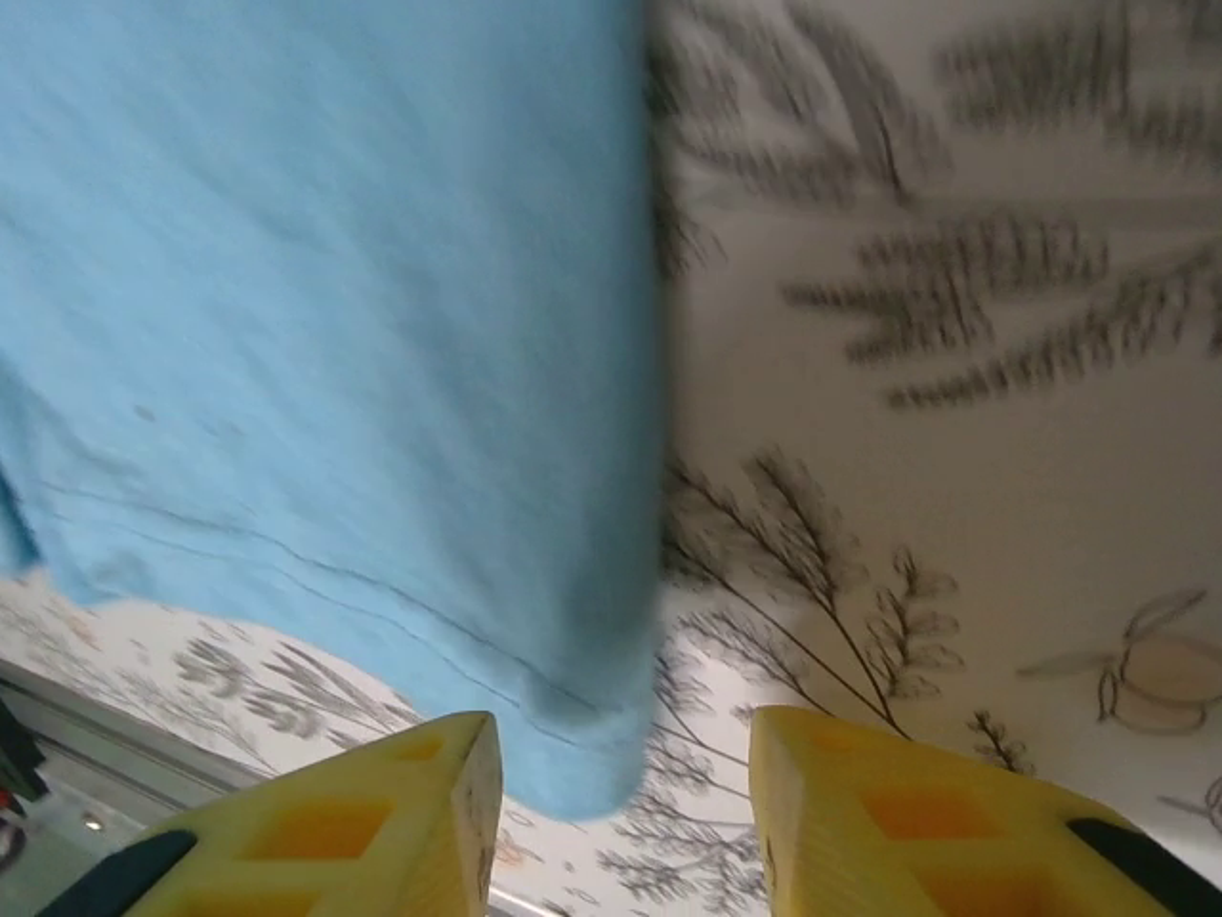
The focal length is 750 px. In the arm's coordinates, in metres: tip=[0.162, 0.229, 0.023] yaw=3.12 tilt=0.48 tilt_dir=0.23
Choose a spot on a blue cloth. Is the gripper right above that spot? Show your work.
Blue cloth: pixel (333, 381)
Spot straight below the gripper: (670, 664)
Gap right in the image ≈ -0.046 m
Gap up in the image ≈ 0.037 m
Image right, in the arm's axes = (cos(yaw), sin(yaw)) = (cos(3.12), sin(3.12)) = (-1.000, 0.022)
Image up, in the arm's axes = (-sin(yaw), cos(yaw)) = (-0.022, -1.000)
Move = gap right × image right + gap up × image up = -0.046 × (-1.000, 0.022) + 0.037 × (-0.022, -1.000) = (0.045, -0.038) m
New position = tip + move = (0.162, 0.229) + (0.045, -0.038) = (0.207, 0.191) m
Length of the move = √(0.045² + (-0.038)²) = 0.059 m
Lined up (within 0.02 m)? 0.059 ≥ 0.02, so no
